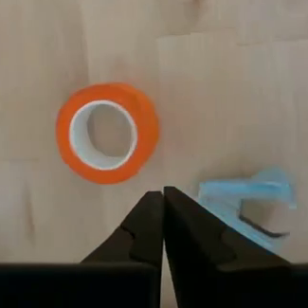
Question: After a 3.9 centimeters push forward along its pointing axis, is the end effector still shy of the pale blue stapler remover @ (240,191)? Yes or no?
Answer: yes

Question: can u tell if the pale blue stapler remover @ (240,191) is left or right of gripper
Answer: Right, judging by the image.

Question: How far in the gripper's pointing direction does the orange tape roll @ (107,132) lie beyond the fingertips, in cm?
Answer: Estimated 10.5 centimeters.

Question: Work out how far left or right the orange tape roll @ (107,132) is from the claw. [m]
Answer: About 0.027 meters to the left.

